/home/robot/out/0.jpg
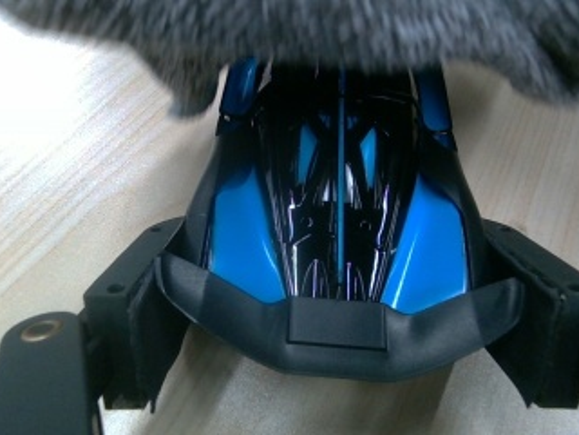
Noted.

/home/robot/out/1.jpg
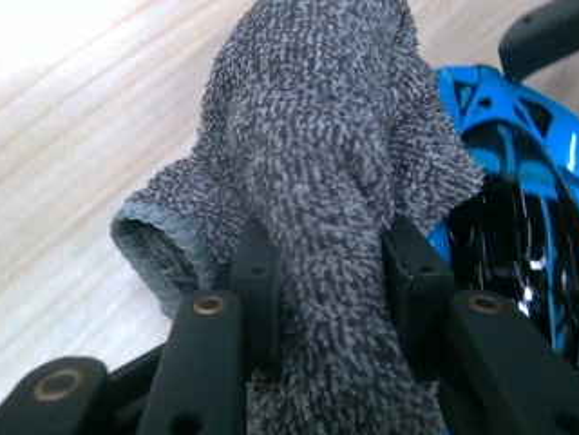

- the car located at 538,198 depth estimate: 112 mm
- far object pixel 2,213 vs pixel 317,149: Pixel 2,213
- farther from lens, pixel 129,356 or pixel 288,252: Pixel 129,356
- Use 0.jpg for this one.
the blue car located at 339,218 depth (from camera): 73 mm
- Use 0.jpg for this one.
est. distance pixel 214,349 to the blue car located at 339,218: 51 mm
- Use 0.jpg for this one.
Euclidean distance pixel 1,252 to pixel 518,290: 129 mm
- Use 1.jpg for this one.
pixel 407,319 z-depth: 69 mm
